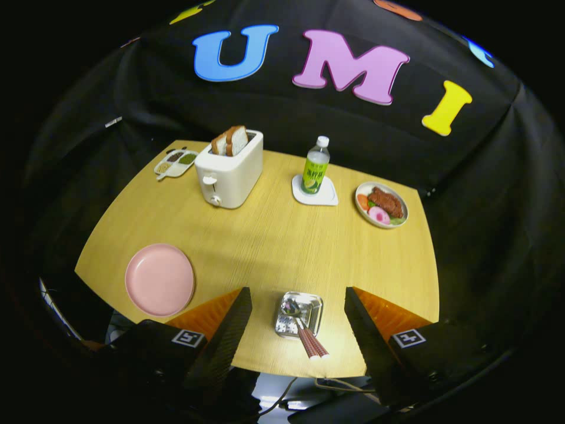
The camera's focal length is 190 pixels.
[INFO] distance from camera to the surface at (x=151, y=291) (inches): 13.8
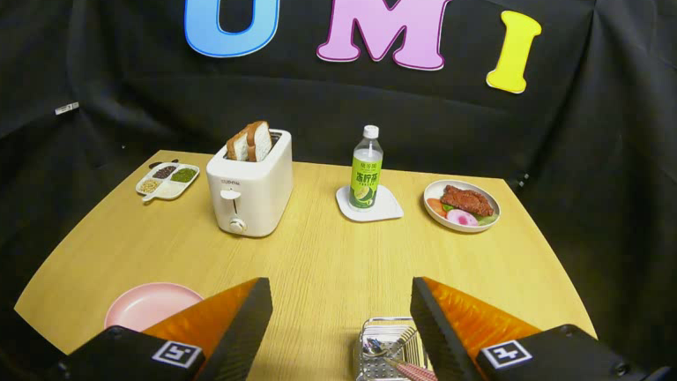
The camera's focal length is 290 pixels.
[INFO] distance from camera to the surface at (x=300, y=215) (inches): 25.1
